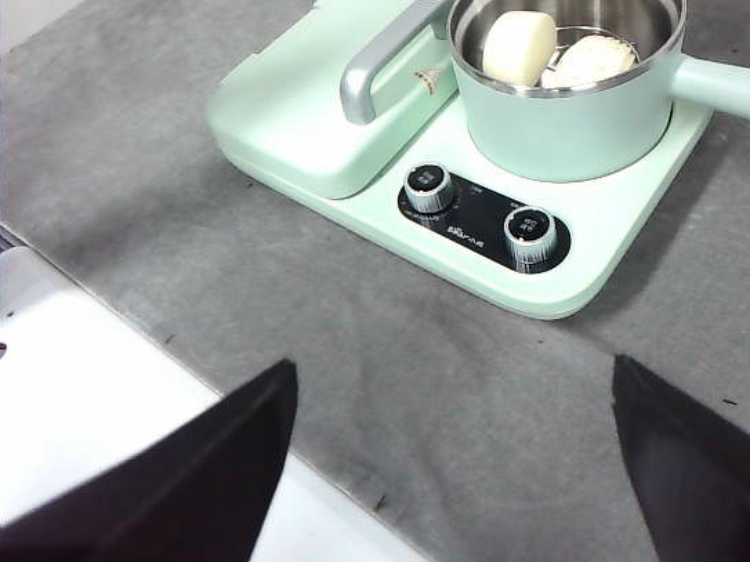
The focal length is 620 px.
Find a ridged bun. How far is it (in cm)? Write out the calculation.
Pixel: (595, 61)
Opposite edges: (541, 82), (629, 43)
Size in the image = sqrt((629 - 541)**2 + (82 - 43)**2) = 96 px
Physical size ~ 6.6 cm
Depth = focal length * physical size / size in the image = 620 * 6.6 / 96 = 42.6 cm
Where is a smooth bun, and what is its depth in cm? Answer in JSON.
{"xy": [517, 47], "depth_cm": 43.8}
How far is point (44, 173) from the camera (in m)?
0.630
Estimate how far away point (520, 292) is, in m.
0.395
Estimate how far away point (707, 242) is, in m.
0.456
